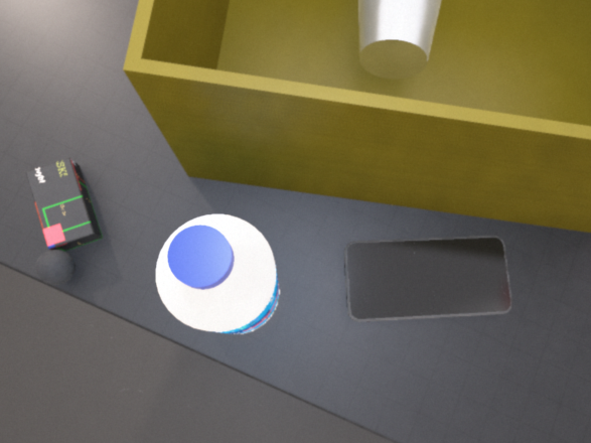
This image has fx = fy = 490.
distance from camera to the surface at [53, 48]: 0.458 meters
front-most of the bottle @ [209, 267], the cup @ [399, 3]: the bottle
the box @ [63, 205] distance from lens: 0.402 meters
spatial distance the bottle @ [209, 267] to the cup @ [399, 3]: 0.278 meters
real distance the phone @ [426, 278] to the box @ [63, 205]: 0.301 meters
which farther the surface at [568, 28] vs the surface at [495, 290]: the surface at [568, 28]
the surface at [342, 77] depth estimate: 0.452 meters
